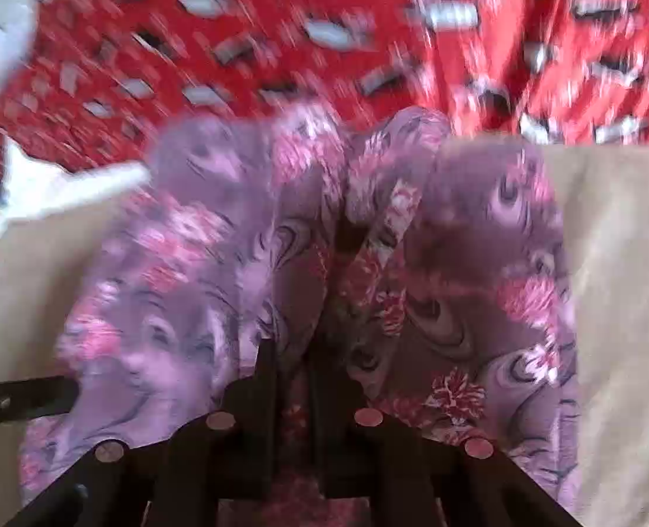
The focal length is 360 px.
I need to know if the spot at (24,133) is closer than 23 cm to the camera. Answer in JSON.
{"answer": false}
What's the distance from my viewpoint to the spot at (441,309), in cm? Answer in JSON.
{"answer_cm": 13.3}
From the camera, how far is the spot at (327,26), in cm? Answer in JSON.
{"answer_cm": 21.9}
